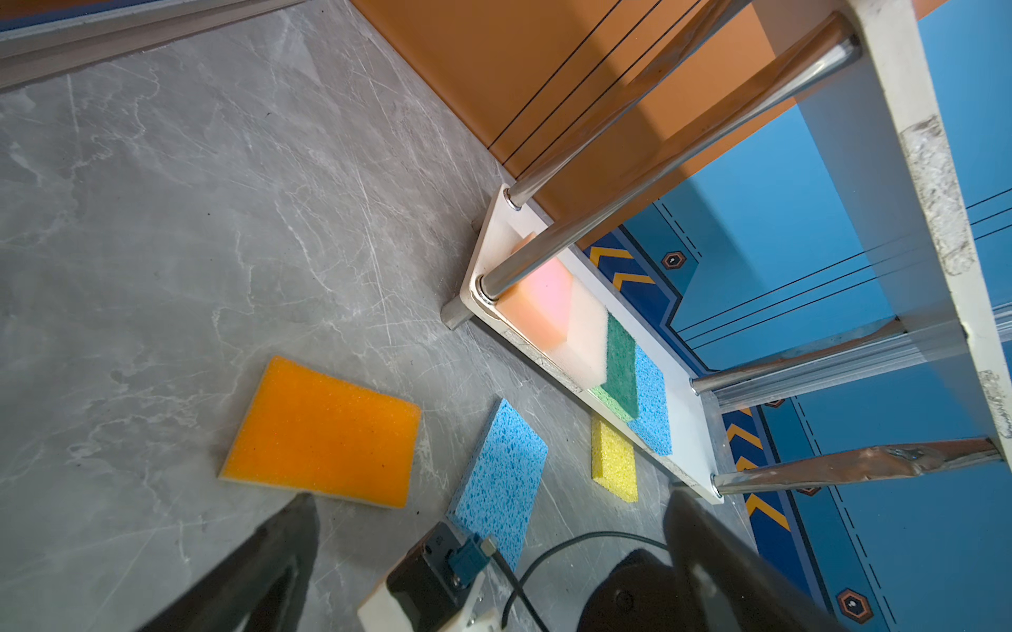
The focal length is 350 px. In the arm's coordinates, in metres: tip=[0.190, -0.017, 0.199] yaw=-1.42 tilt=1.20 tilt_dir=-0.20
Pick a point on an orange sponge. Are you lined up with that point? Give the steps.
Orange sponge: at (323, 432)
Spot straight below the gripper: (274, 548)
Offset right in the image ~ 0.005 m
Offset up in the image ~ 0.060 m
Image right, in the arm's axes = (cos(yaw), sin(yaw)) = (cos(-1.42), sin(-1.42)) = (0.150, -0.989)
Image up, in the arm's axes = (-sin(yaw), cos(yaw)) = (0.989, 0.150)
Move = offset right * image right + offset up * image up = 0.005 * (0.150, -0.989) + 0.060 * (0.989, 0.150) = (0.060, 0.004) m
Target = tip + move = (0.190, -0.017) + (0.060, 0.004) = (0.250, -0.013) m
Length of the move = sqrt(0.060**2 + 0.004**2) = 0.060 m
Lined up (within 0.02 m)? 0.060 >= 0.02, so no
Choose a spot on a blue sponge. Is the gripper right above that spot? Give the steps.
Blue sponge: at (501, 475)
Spot straight below the gripper: (274, 548)
Offset right in the image ~ 0.169 m
Offset up in the image ~ 0.054 m
Image right, in the arm's axes = (cos(yaw), sin(yaw)) = (cos(-1.42), sin(-1.42)) = (0.150, -0.989)
Image up, in the arm's axes = (-sin(yaw), cos(yaw)) = (0.989, 0.150)
Move = offset right * image right + offset up * image up = 0.169 * (0.150, -0.989) + 0.054 * (0.989, 0.150) = (0.079, -0.159) m
Target = tip + move = (0.190, -0.017) + (0.079, -0.159) = (0.269, -0.176) m
Length of the move = sqrt(0.079**2 + (-0.159)**2) = 0.178 m
Lined up (within 0.02 m)? 0.178 >= 0.02, so no
